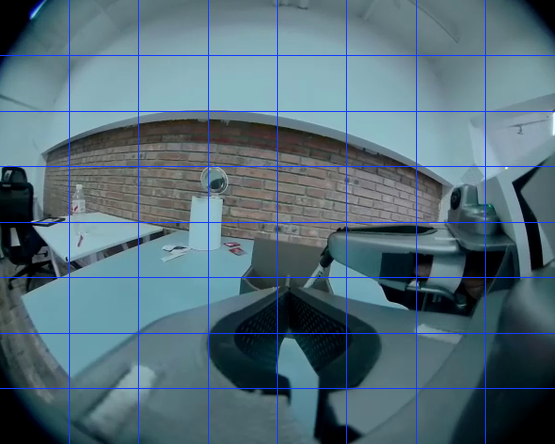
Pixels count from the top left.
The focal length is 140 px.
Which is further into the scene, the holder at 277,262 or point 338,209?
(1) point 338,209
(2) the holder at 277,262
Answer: 1
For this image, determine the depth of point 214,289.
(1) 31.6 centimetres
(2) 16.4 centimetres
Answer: 1
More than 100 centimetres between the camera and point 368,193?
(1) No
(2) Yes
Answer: 1
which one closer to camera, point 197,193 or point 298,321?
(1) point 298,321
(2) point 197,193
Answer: 1
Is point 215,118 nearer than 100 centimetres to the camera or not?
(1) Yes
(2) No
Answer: 1
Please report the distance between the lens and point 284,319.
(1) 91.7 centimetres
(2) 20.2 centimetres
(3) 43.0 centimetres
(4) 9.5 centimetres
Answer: 4
